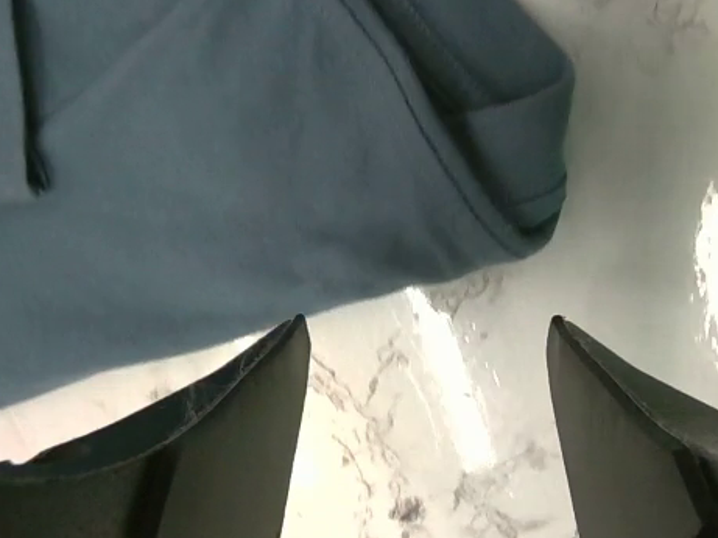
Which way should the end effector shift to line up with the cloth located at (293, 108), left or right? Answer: Left
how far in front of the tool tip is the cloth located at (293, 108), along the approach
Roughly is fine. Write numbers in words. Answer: Sixty-four millimetres
